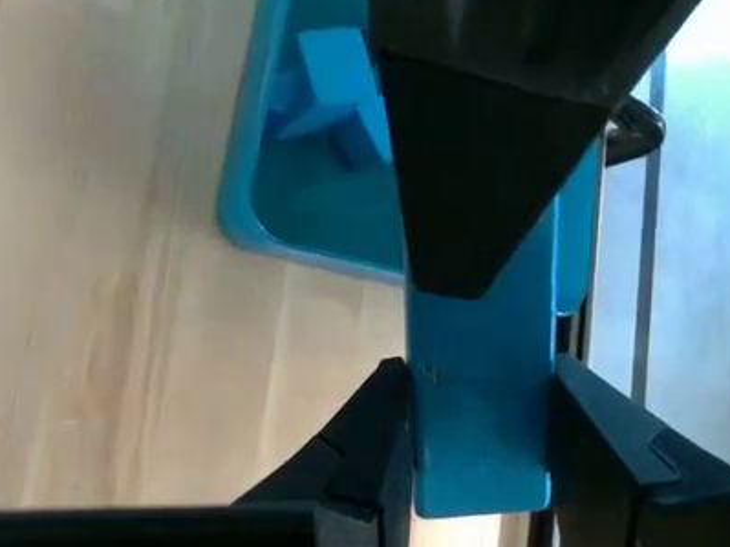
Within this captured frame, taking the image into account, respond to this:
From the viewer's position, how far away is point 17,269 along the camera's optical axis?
0.784 feet

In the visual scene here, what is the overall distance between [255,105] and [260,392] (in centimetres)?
13.0

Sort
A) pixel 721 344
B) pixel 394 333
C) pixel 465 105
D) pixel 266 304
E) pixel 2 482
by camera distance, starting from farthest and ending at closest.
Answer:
pixel 721 344
pixel 394 333
pixel 266 304
pixel 2 482
pixel 465 105

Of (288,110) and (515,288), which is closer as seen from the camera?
(515,288)

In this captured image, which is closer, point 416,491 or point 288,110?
point 416,491

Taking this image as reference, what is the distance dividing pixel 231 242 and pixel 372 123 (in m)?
0.09

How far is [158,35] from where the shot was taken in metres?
0.27

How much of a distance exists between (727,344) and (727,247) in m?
0.35

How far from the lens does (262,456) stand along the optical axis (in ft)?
0.93

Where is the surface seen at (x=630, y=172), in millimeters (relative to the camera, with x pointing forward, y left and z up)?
(1777, -821, 311)

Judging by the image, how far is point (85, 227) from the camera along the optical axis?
9.92 inches

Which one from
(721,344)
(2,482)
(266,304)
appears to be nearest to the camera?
(2,482)

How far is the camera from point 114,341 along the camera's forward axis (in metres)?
0.25

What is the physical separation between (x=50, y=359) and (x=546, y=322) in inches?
8.50

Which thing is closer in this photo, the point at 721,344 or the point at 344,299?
the point at 344,299

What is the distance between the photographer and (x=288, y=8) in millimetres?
236

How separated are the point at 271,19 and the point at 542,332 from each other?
8.36 inches

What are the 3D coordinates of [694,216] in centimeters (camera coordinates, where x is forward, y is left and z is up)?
(194.1, -112.6, 19.4)

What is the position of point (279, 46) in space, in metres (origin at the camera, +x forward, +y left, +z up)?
(0.242, 0.034, 0.090)

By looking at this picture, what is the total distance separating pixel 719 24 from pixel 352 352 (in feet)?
7.97

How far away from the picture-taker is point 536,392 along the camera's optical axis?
0.302 ft

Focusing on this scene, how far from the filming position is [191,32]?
28.0 centimetres

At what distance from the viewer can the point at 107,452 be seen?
25.0 cm
